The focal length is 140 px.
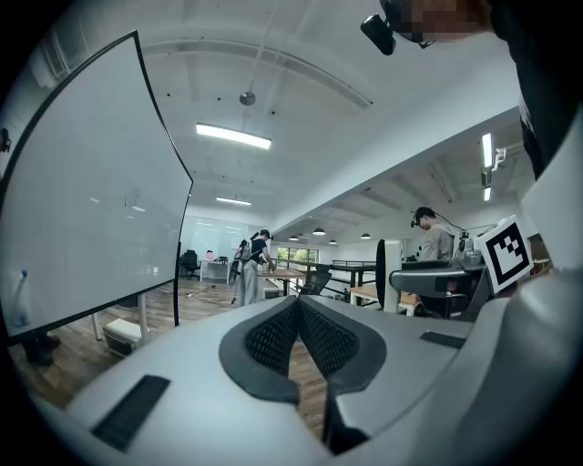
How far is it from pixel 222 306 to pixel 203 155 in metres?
4.022

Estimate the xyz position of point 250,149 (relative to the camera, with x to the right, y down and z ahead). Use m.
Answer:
(-1.103, -2.098, 3.171)

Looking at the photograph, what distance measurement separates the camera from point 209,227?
5.047m

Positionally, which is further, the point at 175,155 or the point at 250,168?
the point at 250,168

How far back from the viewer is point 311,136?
8.910 ft

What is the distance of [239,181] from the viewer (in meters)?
4.750

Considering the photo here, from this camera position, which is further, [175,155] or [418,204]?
[418,204]

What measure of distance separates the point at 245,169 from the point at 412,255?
303.01 inches

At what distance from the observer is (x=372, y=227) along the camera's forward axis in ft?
19.645

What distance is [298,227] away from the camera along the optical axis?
6.111m

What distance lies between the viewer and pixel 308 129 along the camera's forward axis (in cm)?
252.1

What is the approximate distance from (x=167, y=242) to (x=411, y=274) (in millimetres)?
1289

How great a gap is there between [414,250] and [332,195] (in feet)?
18.416

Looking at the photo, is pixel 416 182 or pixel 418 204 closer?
pixel 416 182

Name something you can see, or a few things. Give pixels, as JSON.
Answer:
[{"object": "whiteboard", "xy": [82, 210]}]

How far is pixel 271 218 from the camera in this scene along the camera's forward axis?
6264 millimetres

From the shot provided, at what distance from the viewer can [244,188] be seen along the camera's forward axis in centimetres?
532.2

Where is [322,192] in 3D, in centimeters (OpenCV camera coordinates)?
(61.9, -83.5, 290.5)
